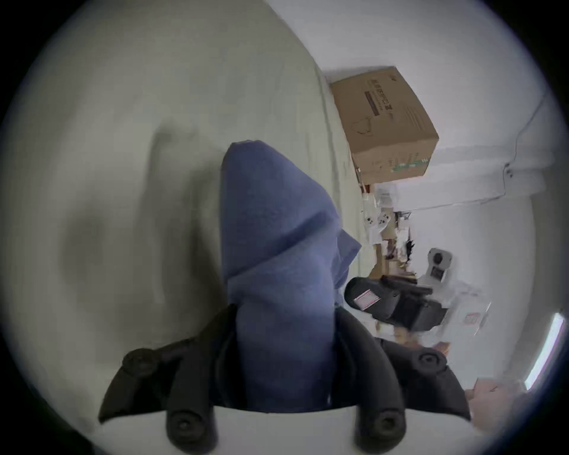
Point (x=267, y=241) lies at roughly 8.4 cm from the camera.
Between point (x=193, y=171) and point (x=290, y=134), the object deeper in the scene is point (x=290, y=134).
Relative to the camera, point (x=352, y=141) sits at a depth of 75.0 cm.
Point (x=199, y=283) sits 9.3 cm from the camera.
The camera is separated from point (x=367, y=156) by 78.8 cm.
